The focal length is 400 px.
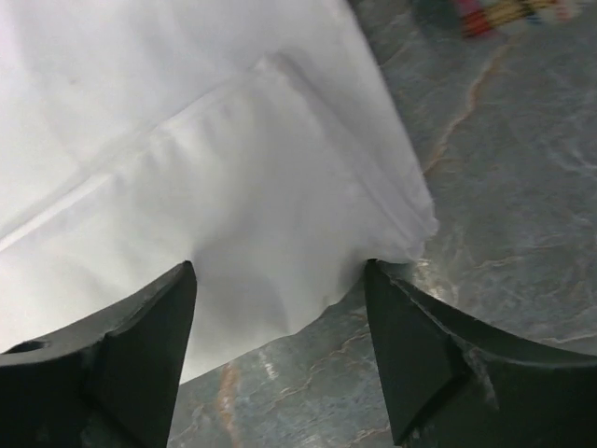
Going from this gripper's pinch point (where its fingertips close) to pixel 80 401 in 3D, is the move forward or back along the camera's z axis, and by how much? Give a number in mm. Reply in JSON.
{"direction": "back", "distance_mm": 84}

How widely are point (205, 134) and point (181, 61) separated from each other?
0.027 metres

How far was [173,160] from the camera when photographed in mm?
150

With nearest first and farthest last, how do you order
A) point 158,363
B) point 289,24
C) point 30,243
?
point 158,363 → point 289,24 → point 30,243

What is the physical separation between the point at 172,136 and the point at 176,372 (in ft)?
0.272

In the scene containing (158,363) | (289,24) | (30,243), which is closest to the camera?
(158,363)

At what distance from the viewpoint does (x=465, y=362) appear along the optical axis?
7.1 cm

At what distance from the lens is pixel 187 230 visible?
155mm

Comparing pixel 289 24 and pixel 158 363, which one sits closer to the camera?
pixel 158 363

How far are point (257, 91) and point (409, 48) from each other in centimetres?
5.4

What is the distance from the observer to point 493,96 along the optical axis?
0.138m

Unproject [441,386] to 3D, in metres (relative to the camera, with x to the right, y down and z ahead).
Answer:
(0.028, 0.032, 0.080)

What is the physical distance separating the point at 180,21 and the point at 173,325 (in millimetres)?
104

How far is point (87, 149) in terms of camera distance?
15.2 cm

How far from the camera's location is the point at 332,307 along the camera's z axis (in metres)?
0.158

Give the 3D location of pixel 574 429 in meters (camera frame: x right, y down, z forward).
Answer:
(0.033, 0.025, 0.050)

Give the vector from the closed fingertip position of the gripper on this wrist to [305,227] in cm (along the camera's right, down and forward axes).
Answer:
(1.0, -1.6, 0.2)

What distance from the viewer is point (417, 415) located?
3.73 inches

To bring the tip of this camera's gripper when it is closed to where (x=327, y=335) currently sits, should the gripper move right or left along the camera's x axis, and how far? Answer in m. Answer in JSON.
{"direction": "right", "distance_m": 0.019}

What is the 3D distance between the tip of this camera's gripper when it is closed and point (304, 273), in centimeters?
1.2

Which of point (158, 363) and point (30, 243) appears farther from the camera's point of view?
point (30, 243)

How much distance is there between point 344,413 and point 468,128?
0.121 meters

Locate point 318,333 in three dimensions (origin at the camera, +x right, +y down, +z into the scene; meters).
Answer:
(0.008, 0.044, 0.161)

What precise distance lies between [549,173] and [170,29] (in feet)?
0.465

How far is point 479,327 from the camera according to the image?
89 mm

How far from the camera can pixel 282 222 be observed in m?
0.152

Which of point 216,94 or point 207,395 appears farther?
point 207,395
